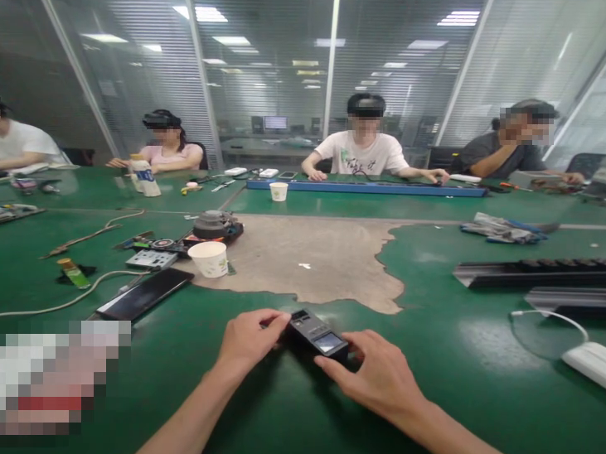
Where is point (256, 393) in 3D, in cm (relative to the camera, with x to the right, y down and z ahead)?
(-6.0, 28.5, 31.0)

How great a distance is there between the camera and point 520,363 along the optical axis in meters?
0.36

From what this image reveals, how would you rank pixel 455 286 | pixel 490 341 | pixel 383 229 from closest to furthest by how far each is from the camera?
pixel 490 341
pixel 455 286
pixel 383 229

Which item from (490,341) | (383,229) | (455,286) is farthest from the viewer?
(383,229)

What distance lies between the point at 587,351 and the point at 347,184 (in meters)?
1.05

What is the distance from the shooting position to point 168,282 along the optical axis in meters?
0.53

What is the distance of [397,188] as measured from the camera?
4.040 ft

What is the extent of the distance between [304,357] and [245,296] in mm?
184

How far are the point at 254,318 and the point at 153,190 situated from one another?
1.06m

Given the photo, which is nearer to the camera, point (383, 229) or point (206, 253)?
point (206, 253)

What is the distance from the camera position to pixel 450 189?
1.24 metres

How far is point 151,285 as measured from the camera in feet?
1.70

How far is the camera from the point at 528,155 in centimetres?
174.6

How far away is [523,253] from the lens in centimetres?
71.2

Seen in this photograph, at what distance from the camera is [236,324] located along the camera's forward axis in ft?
1.09

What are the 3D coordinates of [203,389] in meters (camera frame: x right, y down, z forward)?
(-0.103, 0.222, 0.248)

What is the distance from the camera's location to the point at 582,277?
53.6cm

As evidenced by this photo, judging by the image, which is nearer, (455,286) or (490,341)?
(490,341)

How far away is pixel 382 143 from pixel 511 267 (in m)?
1.40

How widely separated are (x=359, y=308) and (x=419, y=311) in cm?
11.4

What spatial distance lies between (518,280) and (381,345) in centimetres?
43.8

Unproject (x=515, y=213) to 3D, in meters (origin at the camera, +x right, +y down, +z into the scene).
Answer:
(1.024, -0.084, 1.233)
